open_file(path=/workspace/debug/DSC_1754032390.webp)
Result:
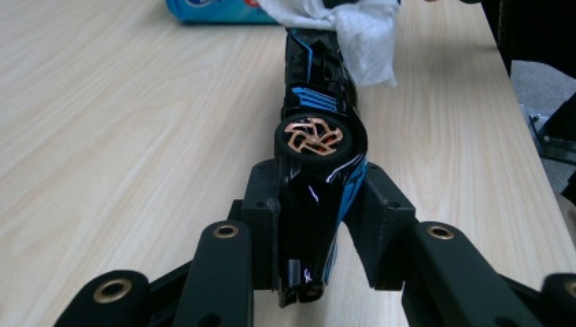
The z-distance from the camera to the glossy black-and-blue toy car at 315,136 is 7.6cm.
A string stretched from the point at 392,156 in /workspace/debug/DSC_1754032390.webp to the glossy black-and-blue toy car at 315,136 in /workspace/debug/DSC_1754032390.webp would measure 11.6cm.
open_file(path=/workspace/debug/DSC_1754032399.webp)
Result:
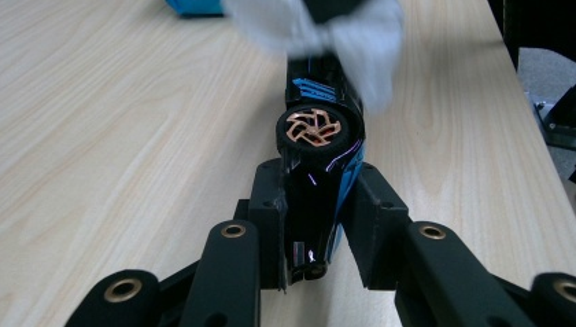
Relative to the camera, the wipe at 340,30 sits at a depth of 9.9cm.
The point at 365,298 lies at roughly 12.0cm from the camera.
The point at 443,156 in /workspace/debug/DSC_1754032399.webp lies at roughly 16.9cm from the camera.
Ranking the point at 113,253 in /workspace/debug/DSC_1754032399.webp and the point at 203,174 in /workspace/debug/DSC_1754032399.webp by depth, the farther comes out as the point at 203,174 in /workspace/debug/DSC_1754032399.webp.
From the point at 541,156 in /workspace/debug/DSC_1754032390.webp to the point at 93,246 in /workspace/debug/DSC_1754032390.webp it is 142.2cm.
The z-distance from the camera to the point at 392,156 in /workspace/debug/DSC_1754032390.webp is 17.8cm.
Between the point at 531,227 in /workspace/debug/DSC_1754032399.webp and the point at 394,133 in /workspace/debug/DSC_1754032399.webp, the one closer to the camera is the point at 531,227 in /workspace/debug/DSC_1754032399.webp.
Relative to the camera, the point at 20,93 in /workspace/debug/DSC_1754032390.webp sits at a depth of 20.2cm.
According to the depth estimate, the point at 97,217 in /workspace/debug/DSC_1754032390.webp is 14.4cm from the camera.
